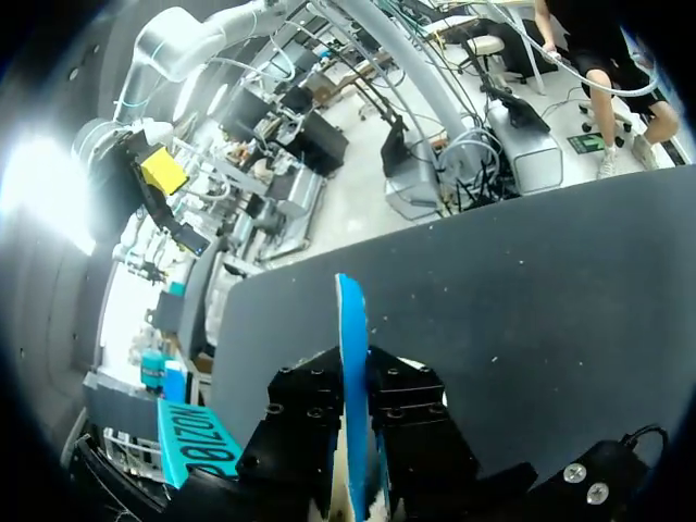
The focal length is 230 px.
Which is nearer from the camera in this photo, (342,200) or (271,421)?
(271,421)

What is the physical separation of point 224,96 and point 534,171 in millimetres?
6108

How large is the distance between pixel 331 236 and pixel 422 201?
863mm

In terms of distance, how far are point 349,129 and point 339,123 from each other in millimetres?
462

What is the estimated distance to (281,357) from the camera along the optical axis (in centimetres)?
31.2

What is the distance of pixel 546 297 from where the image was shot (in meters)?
0.125

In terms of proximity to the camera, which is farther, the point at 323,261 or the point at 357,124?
the point at 357,124

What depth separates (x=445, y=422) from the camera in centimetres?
6.1

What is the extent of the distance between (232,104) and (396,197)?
5.697ft

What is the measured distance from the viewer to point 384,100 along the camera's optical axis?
38.79 inches

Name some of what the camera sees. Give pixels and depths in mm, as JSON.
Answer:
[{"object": "thin blue insole", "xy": [349, 325], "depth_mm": 105}]

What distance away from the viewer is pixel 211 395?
0.472 meters

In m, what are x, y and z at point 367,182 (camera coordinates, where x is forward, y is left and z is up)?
(1.648, -0.095, 0.641)

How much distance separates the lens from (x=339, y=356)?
9.7 cm

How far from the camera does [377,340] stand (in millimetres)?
215

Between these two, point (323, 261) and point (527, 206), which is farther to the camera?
point (323, 261)

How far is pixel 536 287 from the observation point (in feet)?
0.436

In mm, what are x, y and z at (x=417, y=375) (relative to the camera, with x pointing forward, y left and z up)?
(82, -25, -43)
